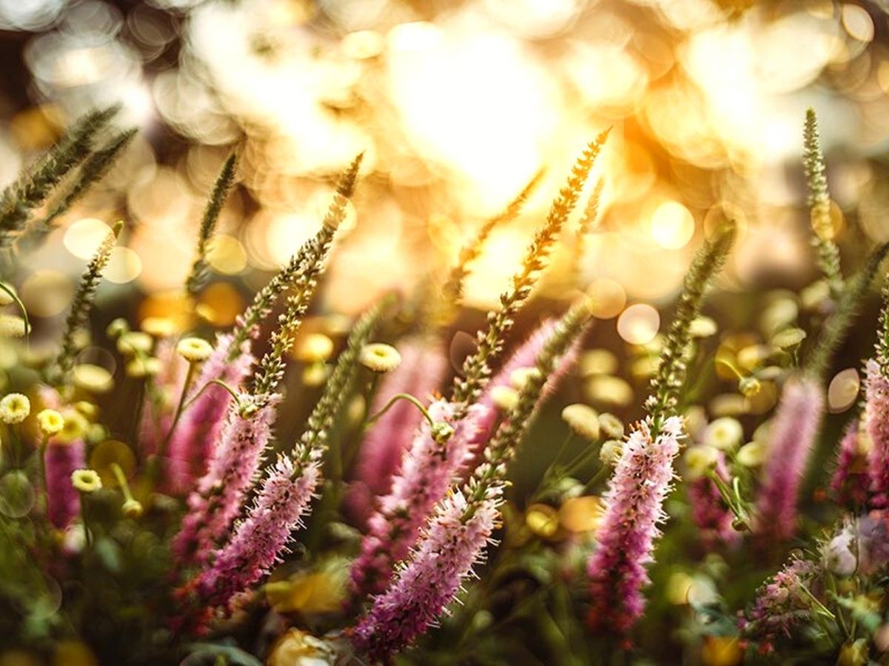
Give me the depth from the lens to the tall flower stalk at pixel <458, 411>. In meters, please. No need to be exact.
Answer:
The tall flower stalk at pixel <458, 411> sits about 0.34 meters away.
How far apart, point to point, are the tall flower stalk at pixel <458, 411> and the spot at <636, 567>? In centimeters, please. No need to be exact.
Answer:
~7 centimeters
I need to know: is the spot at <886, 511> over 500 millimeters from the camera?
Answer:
nope
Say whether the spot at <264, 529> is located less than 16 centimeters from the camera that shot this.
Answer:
nope
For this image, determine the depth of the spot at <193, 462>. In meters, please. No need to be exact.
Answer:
I'd say 0.40 meters.
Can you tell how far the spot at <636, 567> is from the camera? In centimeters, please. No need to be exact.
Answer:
It's roughly 35 centimeters from the lens.
